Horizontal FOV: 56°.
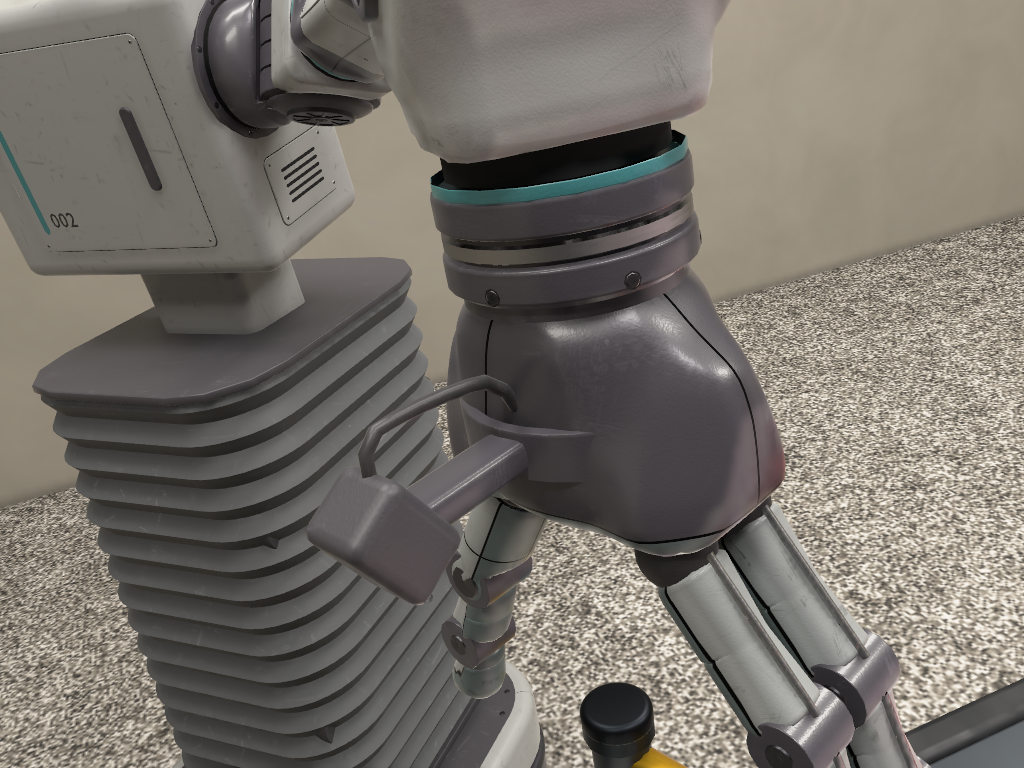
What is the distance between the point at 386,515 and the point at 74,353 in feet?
3.424

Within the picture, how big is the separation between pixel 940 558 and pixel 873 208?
2041 mm

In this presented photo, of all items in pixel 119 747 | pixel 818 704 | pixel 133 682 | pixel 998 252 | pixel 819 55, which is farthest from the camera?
pixel 998 252

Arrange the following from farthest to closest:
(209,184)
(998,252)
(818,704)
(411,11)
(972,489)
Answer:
(998,252), (972,489), (209,184), (818,704), (411,11)

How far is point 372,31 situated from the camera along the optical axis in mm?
212

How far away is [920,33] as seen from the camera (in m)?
3.491

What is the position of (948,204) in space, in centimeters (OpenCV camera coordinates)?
(171.8, -70.6, 379.4)

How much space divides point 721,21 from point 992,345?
135.2 cm

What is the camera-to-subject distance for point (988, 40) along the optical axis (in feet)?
11.844

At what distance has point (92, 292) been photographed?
275.9 centimetres

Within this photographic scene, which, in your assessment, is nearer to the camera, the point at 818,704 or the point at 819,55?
the point at 818,704

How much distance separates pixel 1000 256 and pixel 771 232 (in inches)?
33.41

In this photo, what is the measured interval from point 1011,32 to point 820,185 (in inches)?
37.87

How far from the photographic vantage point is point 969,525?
6.767 feet

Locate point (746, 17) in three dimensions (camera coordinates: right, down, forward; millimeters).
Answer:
(784, -1225, 3222)

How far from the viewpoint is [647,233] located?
0.200m

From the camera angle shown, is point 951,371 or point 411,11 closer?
point 411,11

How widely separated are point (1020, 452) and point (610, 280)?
2.420 m

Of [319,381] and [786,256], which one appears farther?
[786,256]

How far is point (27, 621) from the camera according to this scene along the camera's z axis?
2.271 m

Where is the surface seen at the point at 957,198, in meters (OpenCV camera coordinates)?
(1.757, -0.731, 3.801)

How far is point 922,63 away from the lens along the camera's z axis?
3536 mm

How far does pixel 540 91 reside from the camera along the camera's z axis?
18.3 centimetres
